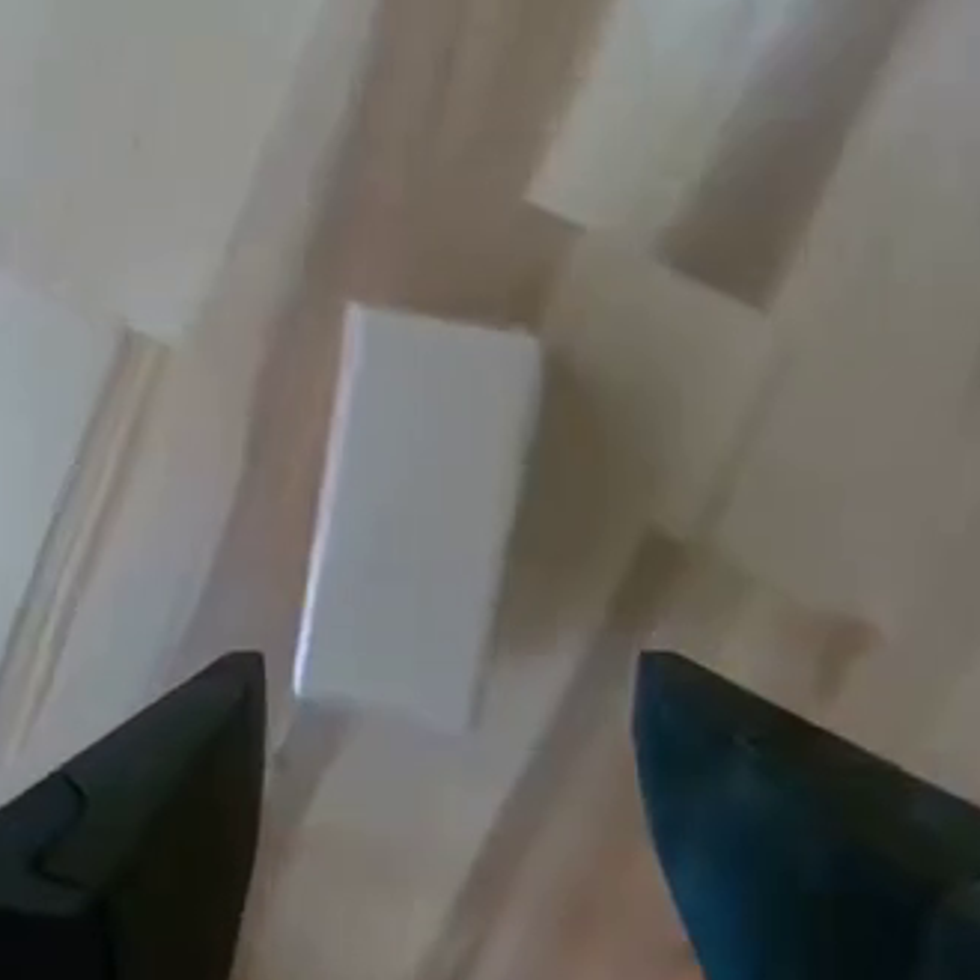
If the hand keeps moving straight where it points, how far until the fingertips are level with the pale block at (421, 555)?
Approx. 4.4cm
